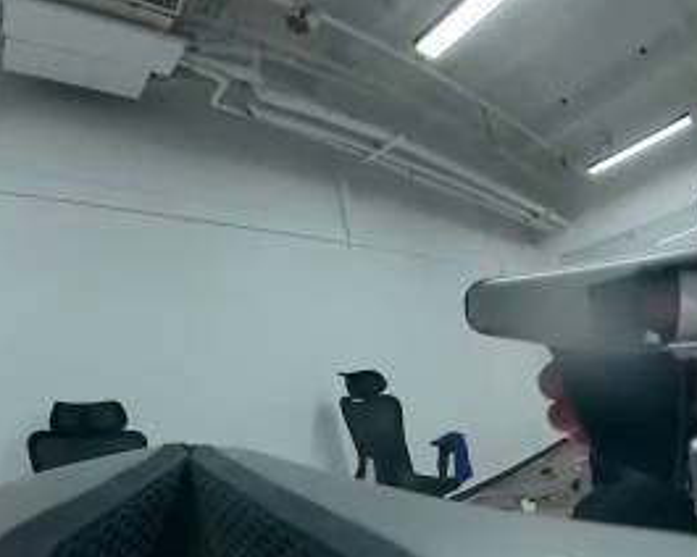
Query: How far away from the viewer does the surface at (117, 345) sit?
[A] 6.07 metres
[B] 3.19 metres
[C] 11.55 metres
Result: B
Query: Quick one: depth of the surface at (253, 3)?
[A] 9.41 metres
[B] 13.99 metres
[C] 6.33 metres
[D] 4.26 metres
Result: D
Query: What's the z-distance of the surface at (145, 51) from the camera?
[A] 3.17 metres
[B] 26.26 metres
[C] 6.41 metres
[D] 12.98 metres
Result: A
Query: Tell me which of the surface at (48, 17) and the surface at (416, 356) sits nearer to the lens.
[A] the surface at (48, 17)
[B] the surface at (416, 356)
Result: A
